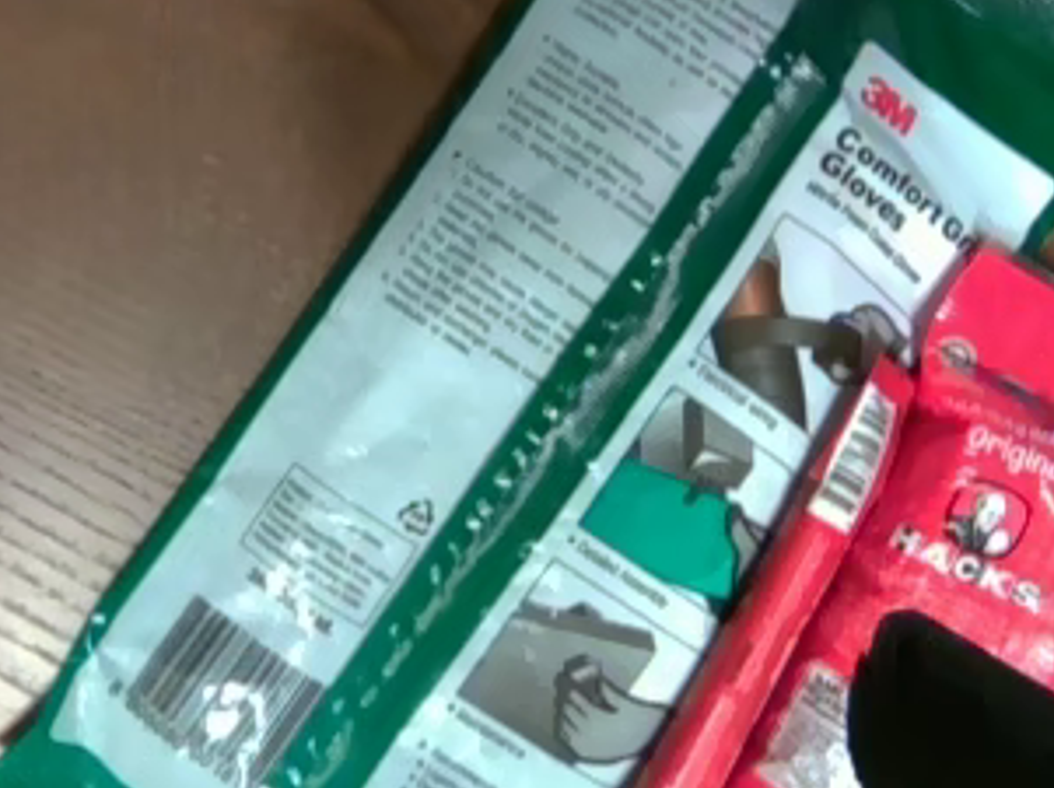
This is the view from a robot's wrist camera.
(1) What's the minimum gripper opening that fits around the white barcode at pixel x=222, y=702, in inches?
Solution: 1.4
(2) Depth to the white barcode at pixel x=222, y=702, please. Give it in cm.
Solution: 25.8
